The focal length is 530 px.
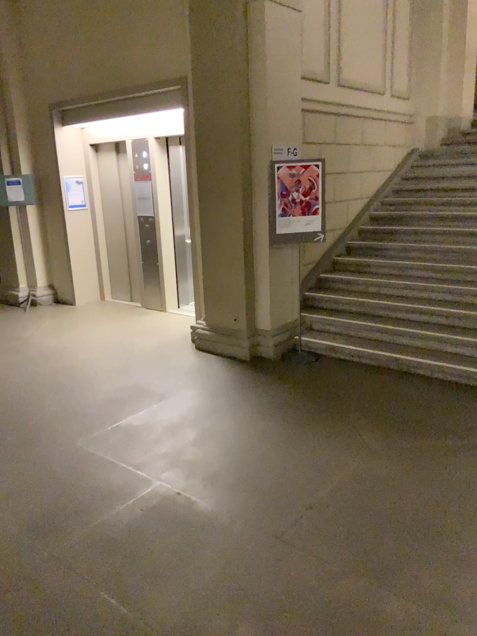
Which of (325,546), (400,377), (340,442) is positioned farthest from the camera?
(400,377)

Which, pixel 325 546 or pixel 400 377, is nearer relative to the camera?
pixel 325 546

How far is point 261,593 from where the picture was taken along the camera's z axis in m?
2.19

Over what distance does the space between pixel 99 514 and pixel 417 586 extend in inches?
62.0

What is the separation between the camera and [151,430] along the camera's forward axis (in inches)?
144

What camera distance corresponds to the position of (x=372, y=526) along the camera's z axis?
258cm

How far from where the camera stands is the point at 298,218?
4.66 m

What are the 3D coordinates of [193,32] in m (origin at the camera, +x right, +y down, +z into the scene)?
(-0.39, -2.49, 4.70)

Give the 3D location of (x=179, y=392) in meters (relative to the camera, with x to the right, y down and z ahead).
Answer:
(-0.48, 0.67, 4.31)

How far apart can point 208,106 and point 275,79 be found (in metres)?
0.64

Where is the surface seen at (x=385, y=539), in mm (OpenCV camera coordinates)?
(700, 1081, 2496)

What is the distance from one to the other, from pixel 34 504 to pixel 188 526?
0.89 metres

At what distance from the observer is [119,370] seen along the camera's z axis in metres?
4.83

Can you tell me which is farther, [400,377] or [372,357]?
[372,357]

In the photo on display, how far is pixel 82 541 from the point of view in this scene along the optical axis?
255 centimetres

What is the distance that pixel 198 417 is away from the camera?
385 cm

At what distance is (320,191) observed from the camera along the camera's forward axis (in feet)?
15.6

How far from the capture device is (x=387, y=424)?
3594 millimetres

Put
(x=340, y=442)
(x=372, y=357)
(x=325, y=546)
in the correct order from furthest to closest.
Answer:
(x=372, y=357) → (x=340, y=442) → (x=325, y=546)

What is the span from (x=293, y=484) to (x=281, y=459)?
0.91ft

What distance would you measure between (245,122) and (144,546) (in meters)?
3.54

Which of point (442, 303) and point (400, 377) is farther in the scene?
point (442, 303)

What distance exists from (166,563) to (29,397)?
2354mm
